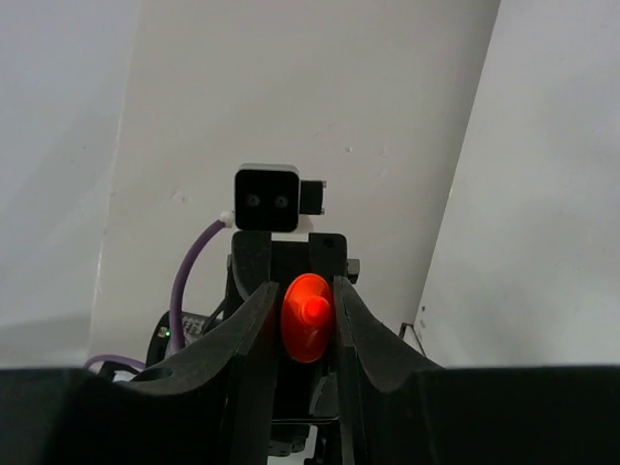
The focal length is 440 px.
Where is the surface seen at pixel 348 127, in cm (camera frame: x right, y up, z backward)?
(6.5, 17.6, -72.8)

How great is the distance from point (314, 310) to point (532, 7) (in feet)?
1.738

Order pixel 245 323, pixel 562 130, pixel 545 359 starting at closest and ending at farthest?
pixel 245 323 < pixel 545 359 < pixel 562 130

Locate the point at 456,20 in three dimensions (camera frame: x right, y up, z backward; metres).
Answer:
(0.235, 0.341, -0.685)

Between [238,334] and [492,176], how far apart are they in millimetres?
479

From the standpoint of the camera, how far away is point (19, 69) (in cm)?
85.4

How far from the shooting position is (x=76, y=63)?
839 mm

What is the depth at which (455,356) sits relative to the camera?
0.509 m

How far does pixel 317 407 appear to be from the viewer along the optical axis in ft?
0.645

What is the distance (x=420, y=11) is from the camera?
2.251 ft

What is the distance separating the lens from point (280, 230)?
27.7 cm

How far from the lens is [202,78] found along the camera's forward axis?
2.383 ft

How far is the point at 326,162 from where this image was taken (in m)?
0.742

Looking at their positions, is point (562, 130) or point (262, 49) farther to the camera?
point (262, 49)

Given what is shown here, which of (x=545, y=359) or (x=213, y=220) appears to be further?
(x=213, y=220)

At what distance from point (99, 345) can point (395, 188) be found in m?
0.624

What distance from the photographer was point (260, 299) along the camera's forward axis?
0.121 meters

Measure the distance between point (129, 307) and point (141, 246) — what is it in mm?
122

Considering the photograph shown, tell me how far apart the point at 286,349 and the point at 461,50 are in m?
0.704

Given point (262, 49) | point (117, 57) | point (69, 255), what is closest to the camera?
point (262, 49)

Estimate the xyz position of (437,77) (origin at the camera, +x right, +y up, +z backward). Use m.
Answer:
(0.210, 0.254, -0.705)

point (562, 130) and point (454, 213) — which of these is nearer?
point (562, 130)

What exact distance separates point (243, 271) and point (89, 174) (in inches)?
30.78
